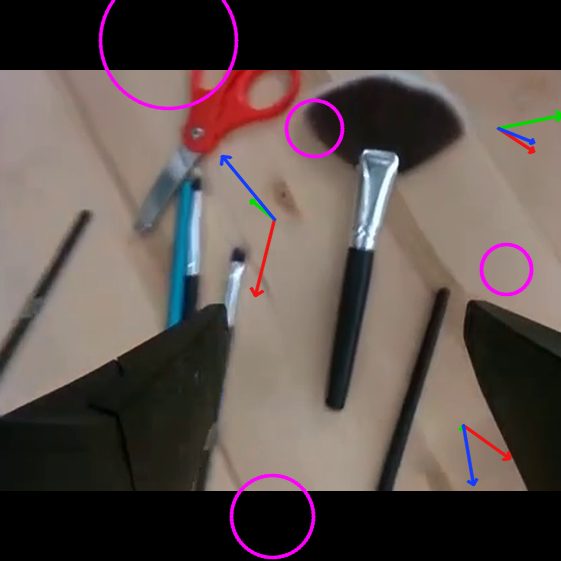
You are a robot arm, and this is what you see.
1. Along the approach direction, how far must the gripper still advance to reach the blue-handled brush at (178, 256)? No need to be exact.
10 cm along the approach axis.
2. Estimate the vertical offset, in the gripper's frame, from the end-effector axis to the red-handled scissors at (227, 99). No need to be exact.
5 cm up in the tool frame.
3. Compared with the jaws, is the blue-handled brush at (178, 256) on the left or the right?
Left, as far as I can tell.
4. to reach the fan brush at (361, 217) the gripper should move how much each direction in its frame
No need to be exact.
Move the gripper 1 cm right, 0 cm up and 9 cm forward.
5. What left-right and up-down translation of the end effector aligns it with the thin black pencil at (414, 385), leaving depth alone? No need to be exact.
Move 3 cm right and 6 cm down.
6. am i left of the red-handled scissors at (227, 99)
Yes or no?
No
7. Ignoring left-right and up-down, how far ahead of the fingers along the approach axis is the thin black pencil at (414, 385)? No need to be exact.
I'd say 6 cm.
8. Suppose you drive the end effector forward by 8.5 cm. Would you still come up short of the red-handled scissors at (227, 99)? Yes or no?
Yes
